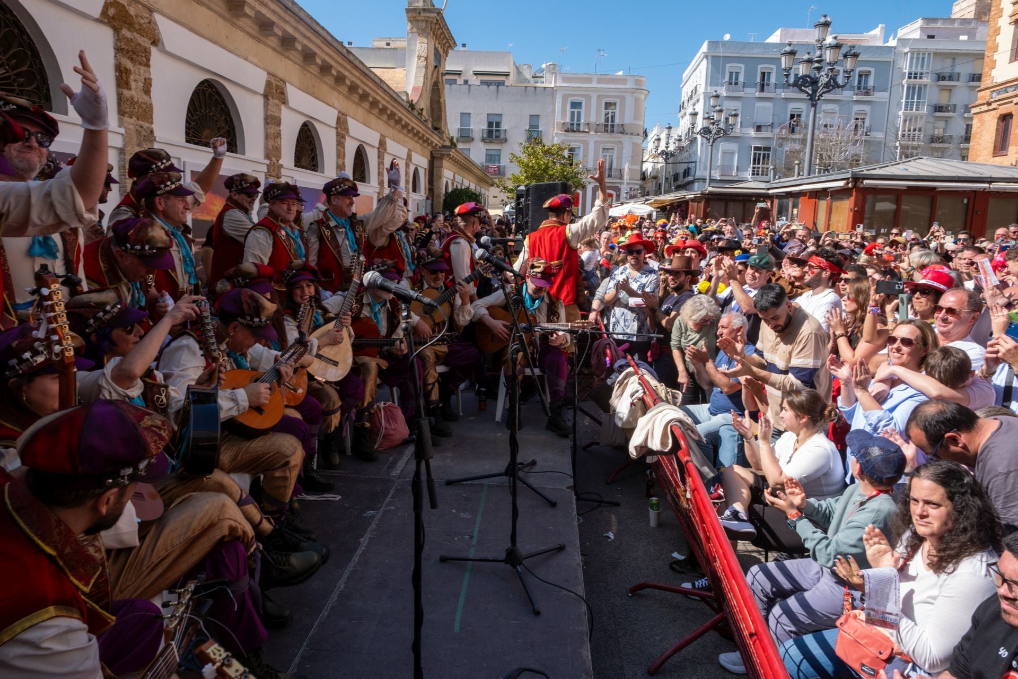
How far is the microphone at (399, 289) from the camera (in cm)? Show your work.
Edge pixels: (362, 280), (437, 304)
Actual span across the line of sight ≈ 34.1 cm
Apparent span = √((437 − 362)² + (304 − 280)²) = 79 px
Focal length ≈ 640 px
Depth = focal length × actual span ÷ apparent span = 640 × 34.1 ÷ 79 = 276.3 cm
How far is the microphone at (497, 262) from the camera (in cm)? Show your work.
Edge pixels: (475, 251), (521, 275)
Actual span across the line of sight ≈ 29.6 cm
Apparent span = √((521 − 475)² + (275 − 251)²) = 52 px
Depth = focal length × actual span ÷ apparent span = 640 × 29.6 ÷ 52 = 364.3 cm
